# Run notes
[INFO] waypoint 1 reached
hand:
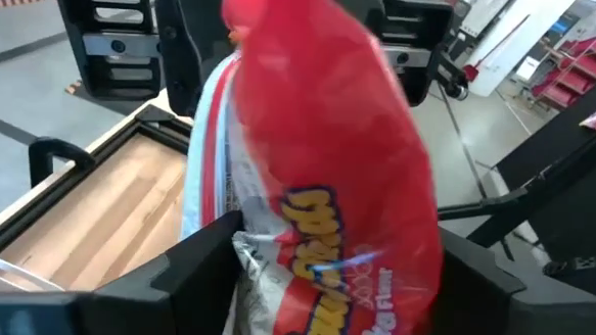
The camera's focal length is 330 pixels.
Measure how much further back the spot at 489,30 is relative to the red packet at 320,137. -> 4859mm
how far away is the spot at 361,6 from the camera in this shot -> 145mm
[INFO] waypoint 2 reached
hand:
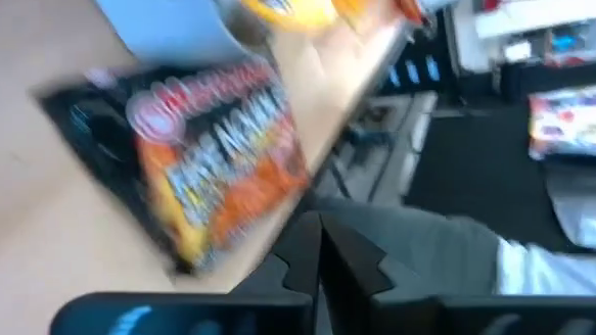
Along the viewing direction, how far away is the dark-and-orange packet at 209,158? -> 179mm
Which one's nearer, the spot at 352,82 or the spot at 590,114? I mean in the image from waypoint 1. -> the spot at 352,82
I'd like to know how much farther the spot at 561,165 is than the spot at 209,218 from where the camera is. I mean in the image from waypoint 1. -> 451mm
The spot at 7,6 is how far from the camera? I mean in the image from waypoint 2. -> 137mm
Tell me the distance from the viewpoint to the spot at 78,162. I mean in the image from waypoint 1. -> 530mm
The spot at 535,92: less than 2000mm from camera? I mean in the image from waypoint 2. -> no
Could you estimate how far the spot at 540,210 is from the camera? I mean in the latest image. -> 2144mm
